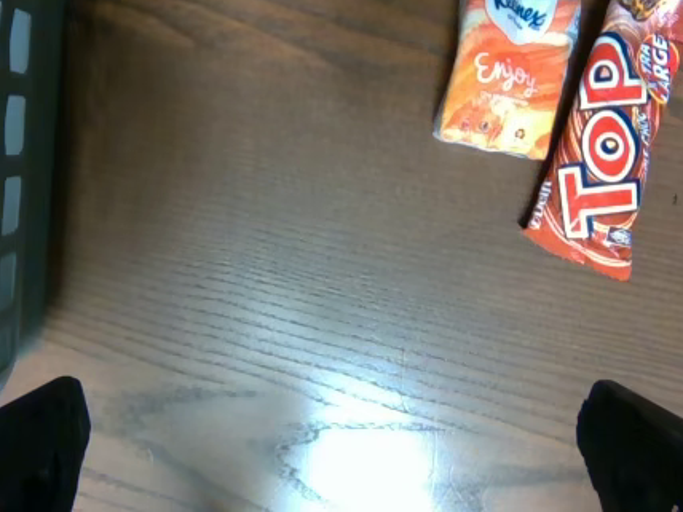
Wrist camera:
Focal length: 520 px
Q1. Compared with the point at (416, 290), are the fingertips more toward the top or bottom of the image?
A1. bottom

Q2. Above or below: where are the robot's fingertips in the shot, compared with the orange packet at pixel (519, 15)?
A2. below

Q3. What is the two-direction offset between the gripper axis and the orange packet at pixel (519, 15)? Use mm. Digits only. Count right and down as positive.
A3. 84, -56

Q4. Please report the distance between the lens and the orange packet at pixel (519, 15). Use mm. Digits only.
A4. 226

